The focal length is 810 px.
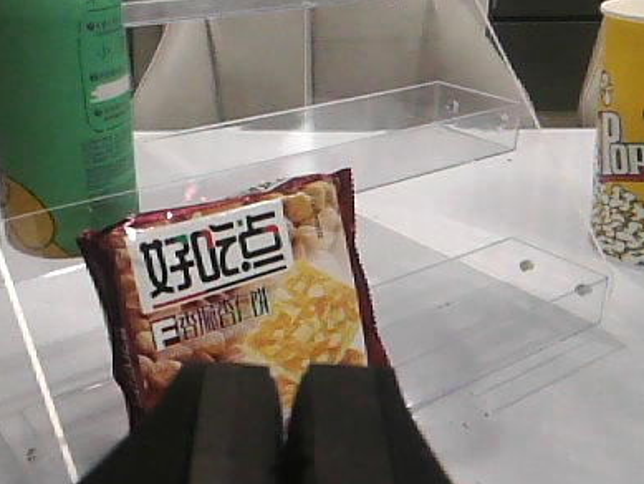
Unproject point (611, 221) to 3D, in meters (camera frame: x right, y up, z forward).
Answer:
(0.212, 0.015, 0.608)

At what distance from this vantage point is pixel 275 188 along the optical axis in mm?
391

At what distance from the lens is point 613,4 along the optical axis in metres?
0.587

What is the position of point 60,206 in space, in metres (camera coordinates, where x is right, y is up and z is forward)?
(-0.118, 0.016, 0.364)

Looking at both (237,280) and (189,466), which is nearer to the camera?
(189,466)

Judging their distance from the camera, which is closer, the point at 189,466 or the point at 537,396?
the point at 189,466

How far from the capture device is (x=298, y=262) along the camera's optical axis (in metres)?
0.390

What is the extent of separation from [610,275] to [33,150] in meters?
0.416

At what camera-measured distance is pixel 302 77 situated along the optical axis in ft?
3.319

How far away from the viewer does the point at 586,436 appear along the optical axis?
423 mm

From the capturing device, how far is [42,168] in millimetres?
358

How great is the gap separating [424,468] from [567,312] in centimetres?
47.7

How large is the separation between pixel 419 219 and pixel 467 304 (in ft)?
0.495

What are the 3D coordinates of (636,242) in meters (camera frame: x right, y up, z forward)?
(0.226, -0.001, 0.598)

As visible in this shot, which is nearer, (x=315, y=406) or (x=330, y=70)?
(x=315, y=406)

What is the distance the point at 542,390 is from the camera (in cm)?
46.1

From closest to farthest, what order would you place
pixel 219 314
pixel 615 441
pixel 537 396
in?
1. pixel 219 314
2. pixel 615 441
3. pixel 537 396

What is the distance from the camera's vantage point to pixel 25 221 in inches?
14.34

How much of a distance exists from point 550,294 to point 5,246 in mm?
363

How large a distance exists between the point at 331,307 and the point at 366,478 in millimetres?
316

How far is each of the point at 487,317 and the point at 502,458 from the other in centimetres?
14.6

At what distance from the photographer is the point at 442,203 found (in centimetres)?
72.9

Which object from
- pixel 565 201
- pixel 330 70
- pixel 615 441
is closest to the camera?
pixel 615 441
